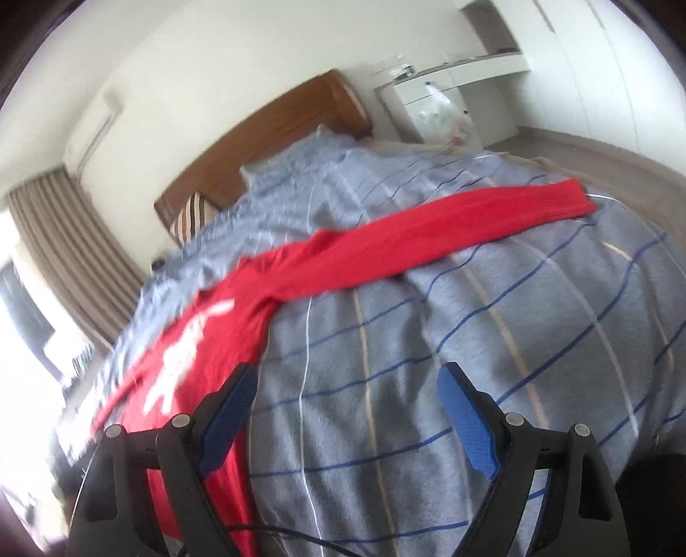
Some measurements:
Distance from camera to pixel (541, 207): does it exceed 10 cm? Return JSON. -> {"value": true}
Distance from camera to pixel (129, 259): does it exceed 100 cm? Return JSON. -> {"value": true}
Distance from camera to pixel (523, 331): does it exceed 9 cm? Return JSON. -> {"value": true}
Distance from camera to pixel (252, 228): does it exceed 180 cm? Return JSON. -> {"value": false}
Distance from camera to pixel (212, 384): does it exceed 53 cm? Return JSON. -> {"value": false}
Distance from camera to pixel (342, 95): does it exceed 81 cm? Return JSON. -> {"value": true}
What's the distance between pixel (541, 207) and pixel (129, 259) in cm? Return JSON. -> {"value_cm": 300.7}
